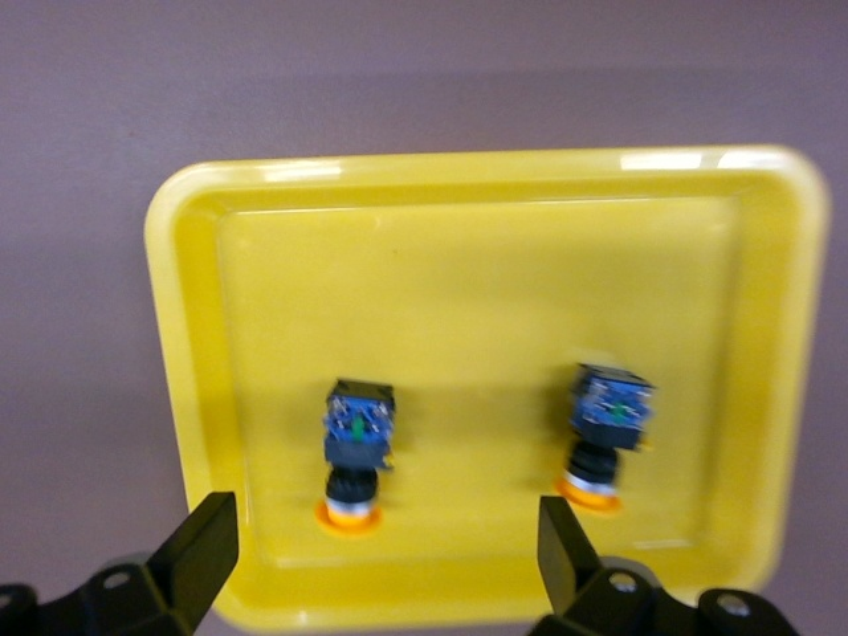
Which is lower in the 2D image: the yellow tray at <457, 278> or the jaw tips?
the jaw tips
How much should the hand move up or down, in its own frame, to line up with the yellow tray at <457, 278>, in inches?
up 2.7 in
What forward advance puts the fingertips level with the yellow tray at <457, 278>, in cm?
12.7 cm
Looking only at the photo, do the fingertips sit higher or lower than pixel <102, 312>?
lower
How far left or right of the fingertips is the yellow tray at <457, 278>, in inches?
right 1.1 in
